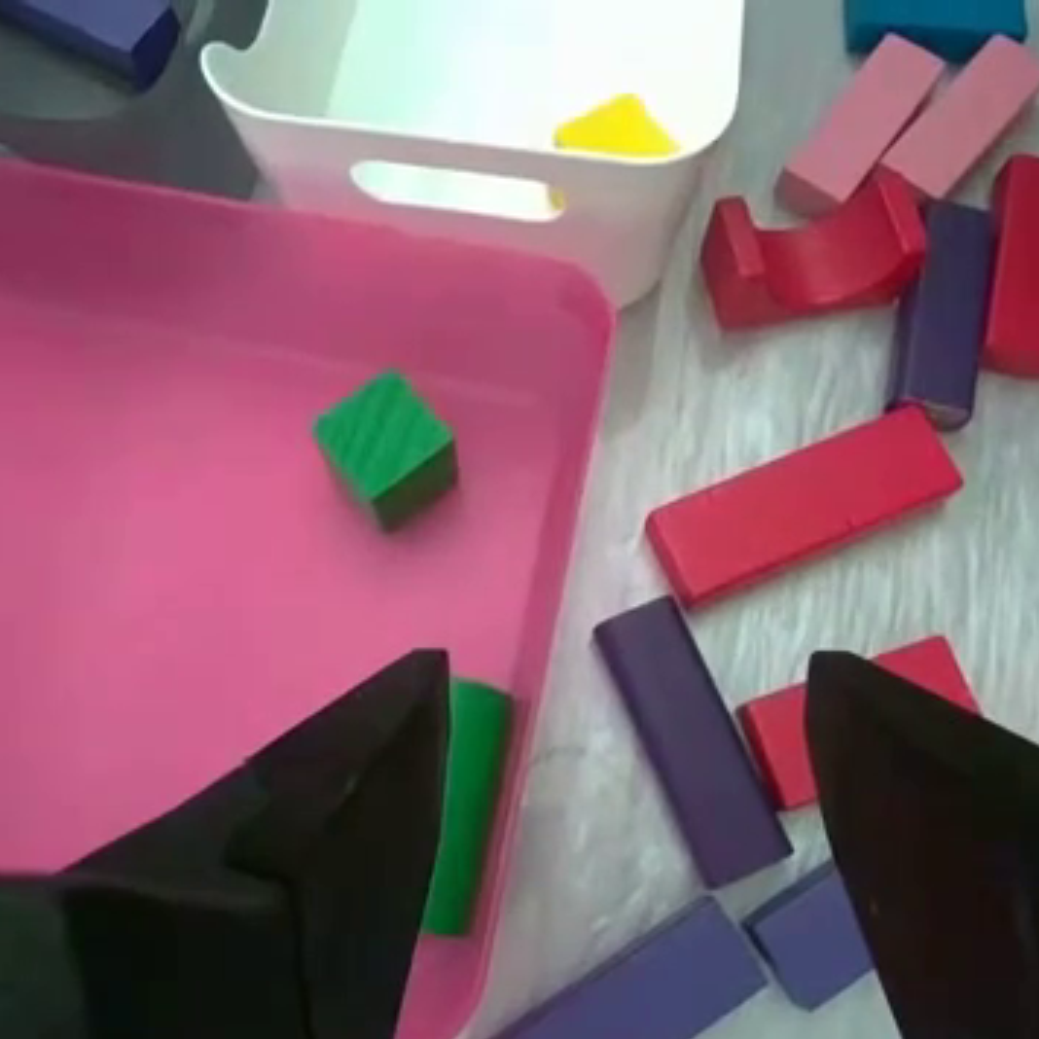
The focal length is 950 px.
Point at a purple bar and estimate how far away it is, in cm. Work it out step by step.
Pixel: (669, 698)
Opposite edges: (630, 612), (750, 872)
Span in the image = √((750 - 630)² + (872 - 612)²) = 286 px
Real span ≈ 7.4 cm
Depth = focal length · real span / span in the image = 950 · 7.4 / 286 = 24.6 cm
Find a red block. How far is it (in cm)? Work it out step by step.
Pixel: (833, 491)
Opposite edges: (659, 564), (943, 447)
Span in the image = √((943 - 659)² + (564 - 447)²) = 307 px
Real span ≈ 9.2 cm
Depth = focal length · real span / span in the image = 950 · 9.2 / 307 = 28.5 cm
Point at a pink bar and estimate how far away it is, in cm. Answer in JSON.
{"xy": [885, 97], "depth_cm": 32.2}
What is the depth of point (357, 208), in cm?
26.1
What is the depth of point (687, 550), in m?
0.27
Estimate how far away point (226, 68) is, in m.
0.25
